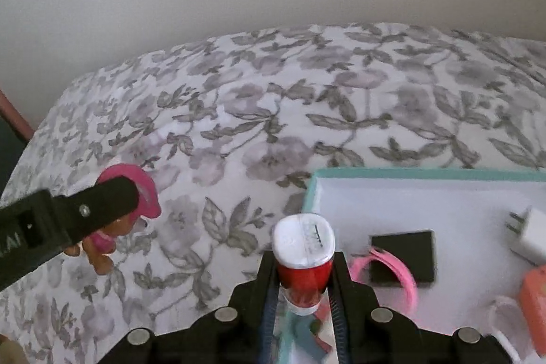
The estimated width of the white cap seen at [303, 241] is 0.021 meters.
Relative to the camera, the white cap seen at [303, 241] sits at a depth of 0.094 meters.
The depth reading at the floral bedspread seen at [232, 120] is 0.358 meters.
